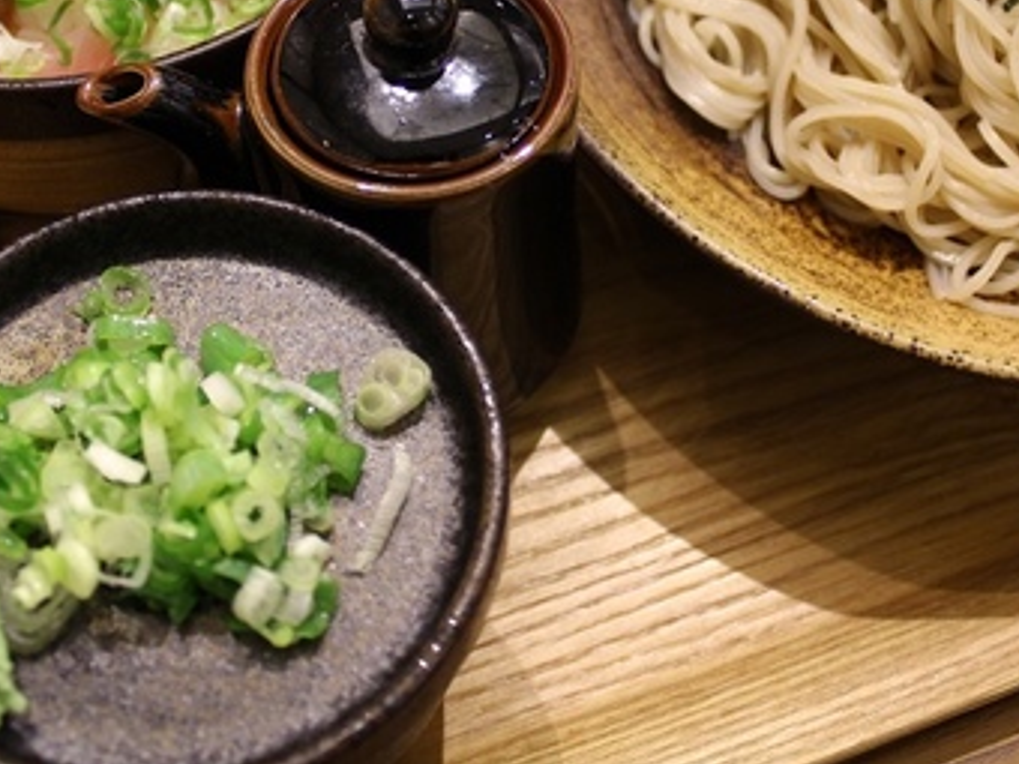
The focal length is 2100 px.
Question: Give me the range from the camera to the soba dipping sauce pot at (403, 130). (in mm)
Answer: 374 mm

